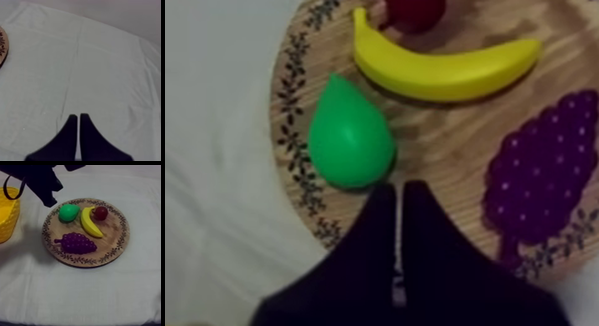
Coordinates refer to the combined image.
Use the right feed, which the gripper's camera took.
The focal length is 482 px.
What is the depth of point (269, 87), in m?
0.424
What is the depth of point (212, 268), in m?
0.416
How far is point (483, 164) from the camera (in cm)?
36.3
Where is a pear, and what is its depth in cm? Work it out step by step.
Location: (351, 135)
Edges: (313, 166), (376, 108)
Size in the image = √((376 - 313)² + (166 - 108)²) = 86 px
Actual size ≈ 6.3 cm
Distance = focal length · actual size / size in the image = 482 · 6.3 / 86 = 35.3 cm
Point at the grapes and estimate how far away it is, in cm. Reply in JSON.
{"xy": [542, 173], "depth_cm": 30.0}
